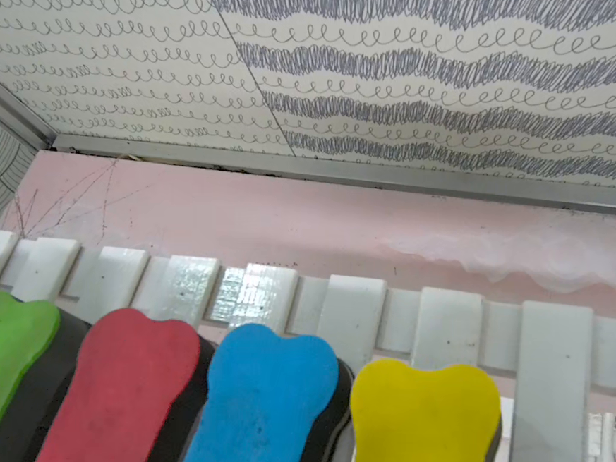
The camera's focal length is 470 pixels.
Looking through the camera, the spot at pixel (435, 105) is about 437mm away.
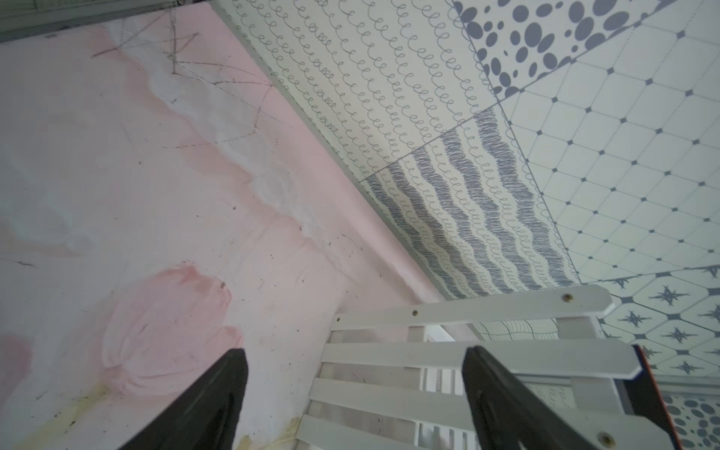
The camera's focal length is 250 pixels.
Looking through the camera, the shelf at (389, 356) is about 261mm away.
